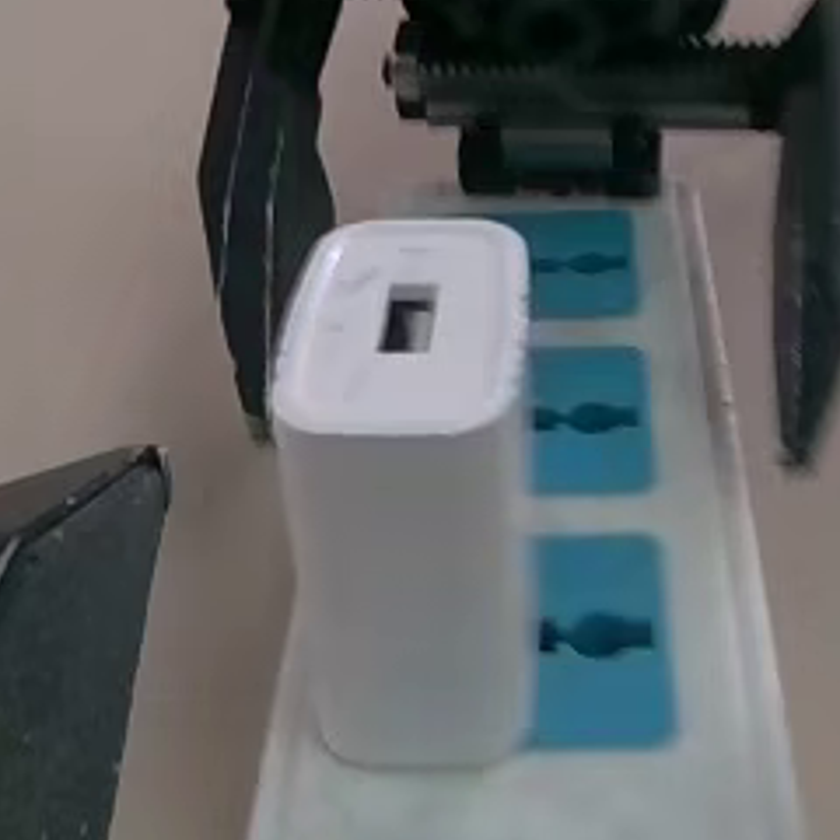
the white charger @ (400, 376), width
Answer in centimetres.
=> 2.1 centimetres.
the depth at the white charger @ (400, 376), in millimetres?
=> 124 millimetres.
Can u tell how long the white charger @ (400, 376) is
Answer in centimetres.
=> 5.6 centimetres.
